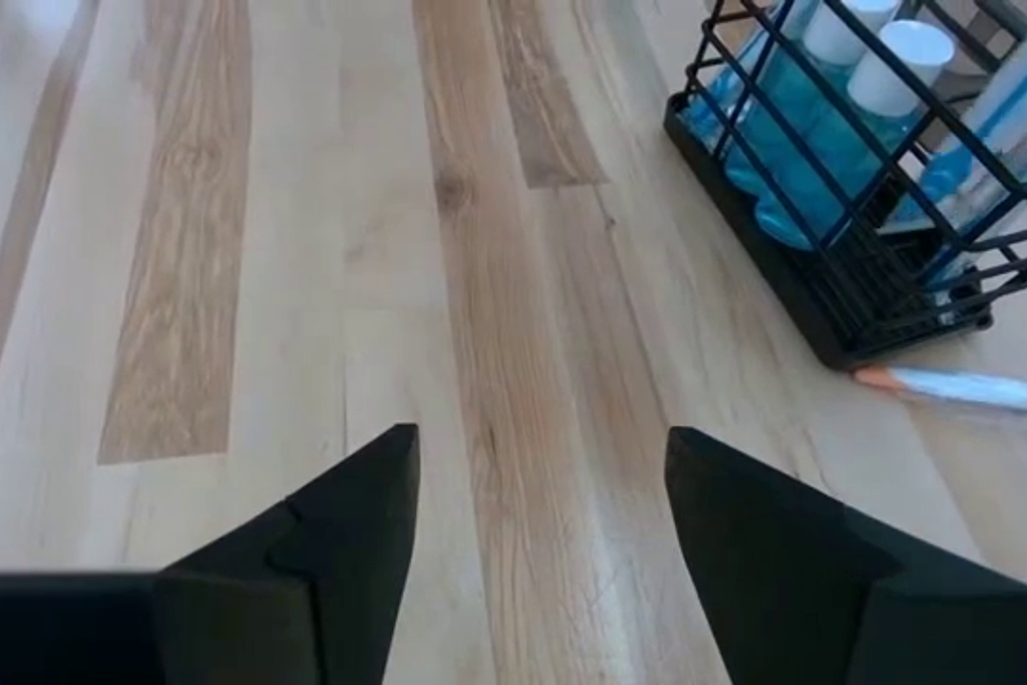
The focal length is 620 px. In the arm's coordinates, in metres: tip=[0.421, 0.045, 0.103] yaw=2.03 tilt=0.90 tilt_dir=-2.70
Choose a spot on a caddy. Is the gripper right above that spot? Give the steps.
Caddy: at (851, 301)
Spot straight below the gripper: (508, 576)
Gap right in the image ≈ 0.136 m
Gap up in the image ≈ 0.100 m
Image right, in the arm's axes = (cos(yaw), sin(yaw)) = (cos(2.03), sin(2.03)) = (-0.443, 0.896)
Image up, in the arm's axes = (-sin(yaw), cos(yaw)) = (-0.896, -0.443)
Move = gap right × image right + gap up × image up = 0.136 × (-0.443, 0.896) + 0.100 × (-0.896, -0.443) = (-0.150, 0.078) m
Target = tip + move = (0.421, 0.045) + (-0.150, 0.078) = (0.271, 0.123) m
Length of the move = √((-0.150)² + 0.078²) = 0.169 m
Lined up (within 0.02 m)? 0.169 ≥ 0.02, so no
